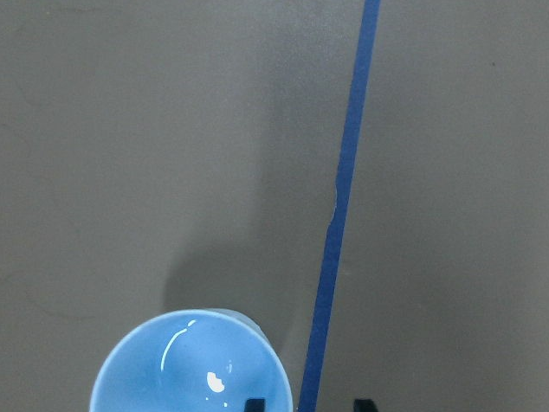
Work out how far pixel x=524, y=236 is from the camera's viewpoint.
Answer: 0.248 meters.
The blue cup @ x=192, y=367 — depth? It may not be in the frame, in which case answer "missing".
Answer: 0.232 meters.
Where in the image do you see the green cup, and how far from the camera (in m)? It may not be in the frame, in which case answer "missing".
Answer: missing
